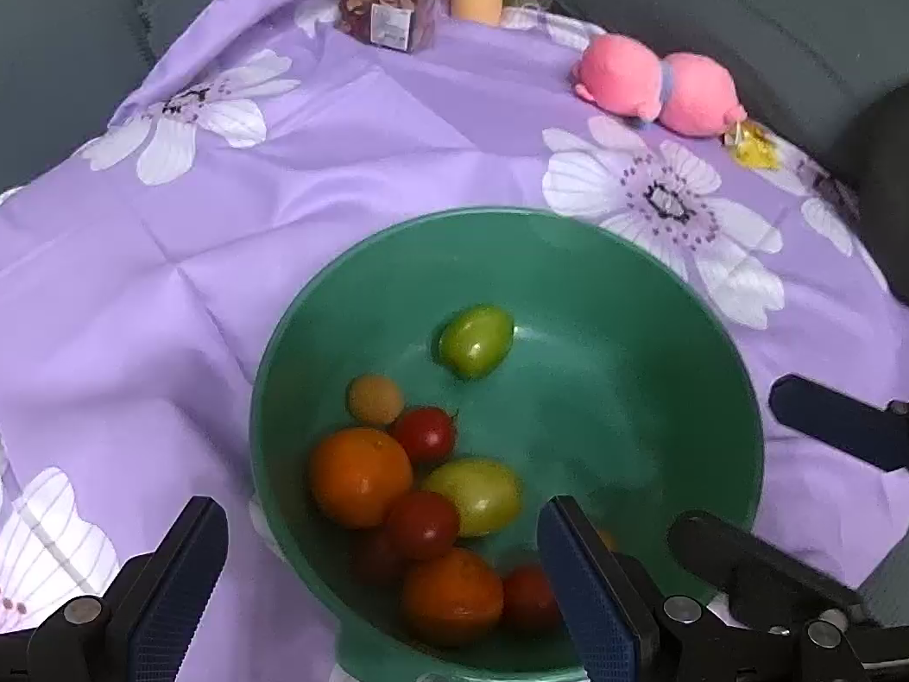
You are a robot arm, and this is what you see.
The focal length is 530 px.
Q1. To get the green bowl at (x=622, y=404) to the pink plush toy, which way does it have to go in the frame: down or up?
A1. Up.

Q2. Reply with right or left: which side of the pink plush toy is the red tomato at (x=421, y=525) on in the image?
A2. Left.

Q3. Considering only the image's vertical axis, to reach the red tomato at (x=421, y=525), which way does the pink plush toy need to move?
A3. Down.

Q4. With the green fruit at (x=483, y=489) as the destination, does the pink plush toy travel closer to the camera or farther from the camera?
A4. Closer.

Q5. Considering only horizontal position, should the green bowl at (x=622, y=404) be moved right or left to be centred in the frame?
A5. Left.

